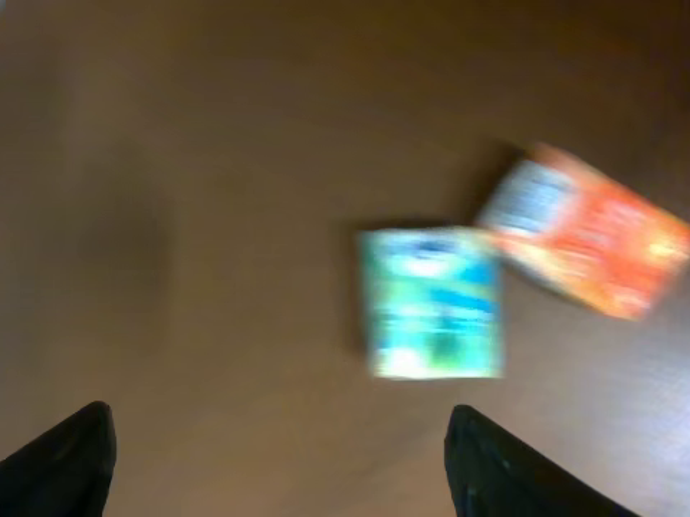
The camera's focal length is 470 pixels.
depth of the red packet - 22.5 cm
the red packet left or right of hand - right
